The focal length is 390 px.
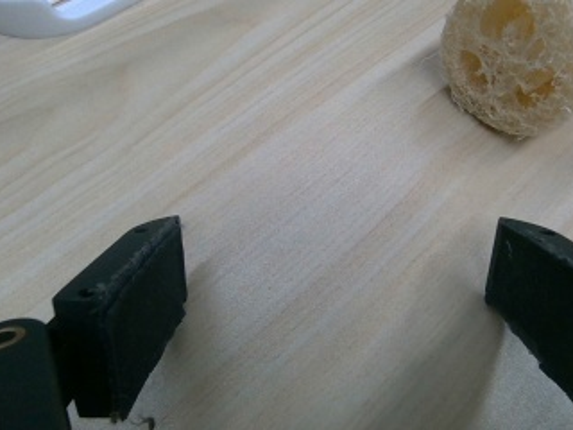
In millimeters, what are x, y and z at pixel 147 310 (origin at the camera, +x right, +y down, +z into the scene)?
(-26, 18, 74)

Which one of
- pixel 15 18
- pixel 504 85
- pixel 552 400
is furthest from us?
pixel 15 18

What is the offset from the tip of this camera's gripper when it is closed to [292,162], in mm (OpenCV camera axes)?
(-12, -24, 11)

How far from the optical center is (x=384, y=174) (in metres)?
0.12

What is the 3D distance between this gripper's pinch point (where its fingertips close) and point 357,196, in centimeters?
1.6

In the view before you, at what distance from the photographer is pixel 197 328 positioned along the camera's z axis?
0.332 feet

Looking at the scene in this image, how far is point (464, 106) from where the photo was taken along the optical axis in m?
0.13

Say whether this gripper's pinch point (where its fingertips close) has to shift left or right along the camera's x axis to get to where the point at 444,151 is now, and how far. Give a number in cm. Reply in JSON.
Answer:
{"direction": "right", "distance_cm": 3.7}

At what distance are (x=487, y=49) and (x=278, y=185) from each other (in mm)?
74

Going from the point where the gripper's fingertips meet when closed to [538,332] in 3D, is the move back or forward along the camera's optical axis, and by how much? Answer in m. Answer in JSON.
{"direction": "back", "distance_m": 0.039}

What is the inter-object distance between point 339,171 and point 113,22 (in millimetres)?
114

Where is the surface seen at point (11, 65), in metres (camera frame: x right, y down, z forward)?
(-0.103, -0.056, 0.149)

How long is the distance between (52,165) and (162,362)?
7.4cm

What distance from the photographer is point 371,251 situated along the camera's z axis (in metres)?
0.11

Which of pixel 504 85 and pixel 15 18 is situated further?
pixel 15 18

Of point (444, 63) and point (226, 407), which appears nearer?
point (226, 407)

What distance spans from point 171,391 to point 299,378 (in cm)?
3.1

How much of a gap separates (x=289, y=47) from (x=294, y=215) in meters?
0.07

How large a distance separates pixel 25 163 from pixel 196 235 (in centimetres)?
6.3

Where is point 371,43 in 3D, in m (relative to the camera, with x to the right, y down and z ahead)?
(0.033, -0.067, 0.150)

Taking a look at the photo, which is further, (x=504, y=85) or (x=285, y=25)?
(x=285, y=25)

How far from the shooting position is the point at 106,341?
0.06m

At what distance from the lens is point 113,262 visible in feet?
0.23

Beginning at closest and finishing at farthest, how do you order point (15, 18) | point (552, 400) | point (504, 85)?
point (552, 400) → point (504, 85) → point (15, 18)

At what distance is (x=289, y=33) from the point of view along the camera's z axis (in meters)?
0.15

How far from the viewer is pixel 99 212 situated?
4.64 inches

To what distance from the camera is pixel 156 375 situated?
9.7 cm
